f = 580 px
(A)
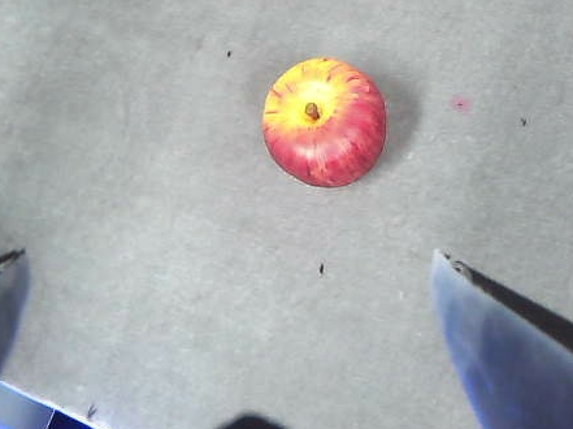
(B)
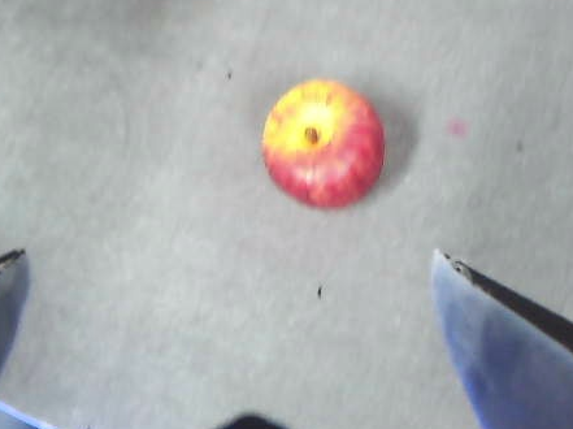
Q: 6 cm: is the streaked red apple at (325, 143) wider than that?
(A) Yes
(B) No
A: (A)
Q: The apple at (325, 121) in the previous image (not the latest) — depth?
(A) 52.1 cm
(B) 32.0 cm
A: (B)
